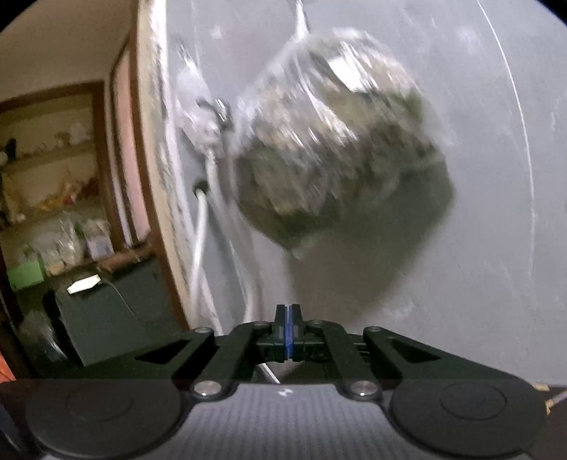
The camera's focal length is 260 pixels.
**Question:** Which of the surface at (338, 160) and the surface at (193, 43) is at the front, depth-wise?
**Answer:** The surface at (338, 160).

**Question:** Work out how far the surface at (115, 164) is from the surface at (324, 171). (Unit: centimeters)
**Answer:** ~162.0 cm.

**Question:** In this image, which is closer: the surface at (339, 430) or the surface at (208, 95)?
**Answer:** The surface at (339, 430).

**Question:** How far is the surface at (252, 293) from me, looking through this camera, in centimeters?
**Answer:** ~58.2 cm.

**Question:** I want to know how far the surface at (115, 164) is from the camera. (Unit: centimeters)
**Answer:** ~139.9 cm.

